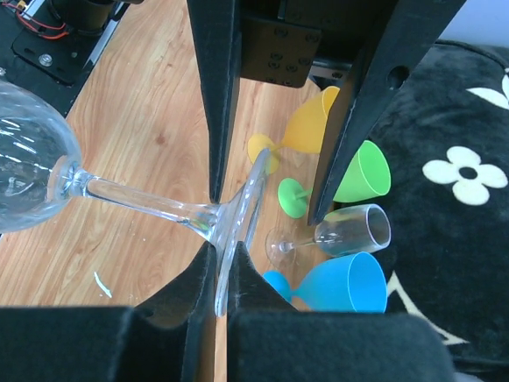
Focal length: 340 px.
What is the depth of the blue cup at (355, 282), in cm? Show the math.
True span: about 10.6 cm
Opposite edges: (301, 282), (385, 282)
Span in the image = 385 - 301 = 84 px
Distance from the camera = focal length * true span / span in the image = 340 * 10.6 / 84 = 42.9 cm
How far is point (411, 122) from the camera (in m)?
0.574
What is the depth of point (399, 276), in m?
0.494
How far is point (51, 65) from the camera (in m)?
0.397
